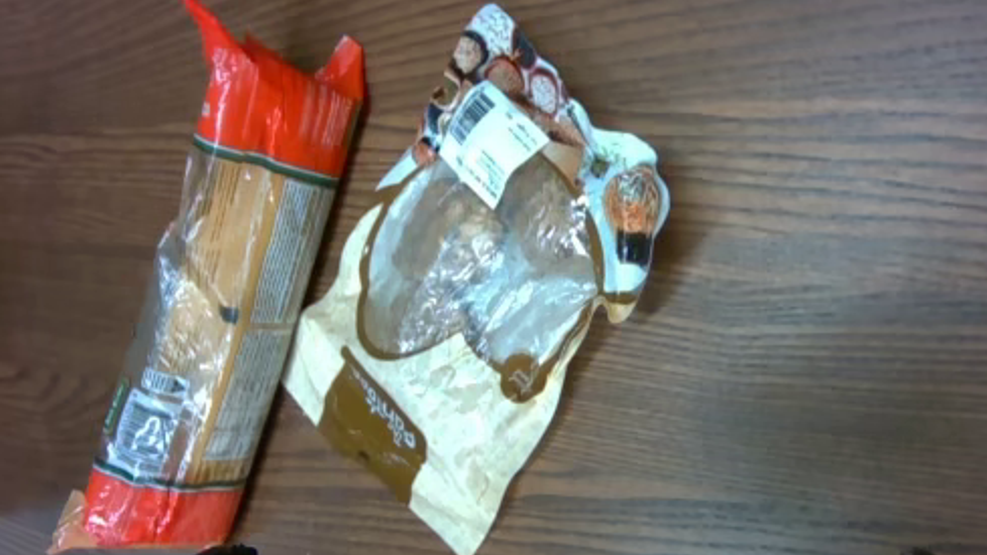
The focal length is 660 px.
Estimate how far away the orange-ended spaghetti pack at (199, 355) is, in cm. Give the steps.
Actual span ≈ 26.6 cm
Endpoints: (155, 543), (271, 52)
Apparent span = √((271 − 155)² + (543 − 52)²) = 505 px
Distance = focal length × actual span / apparent span = 660 × 26.6 / 505 = 34.8 cm
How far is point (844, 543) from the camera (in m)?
0.27
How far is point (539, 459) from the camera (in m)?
0.32
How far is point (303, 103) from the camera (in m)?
0.31
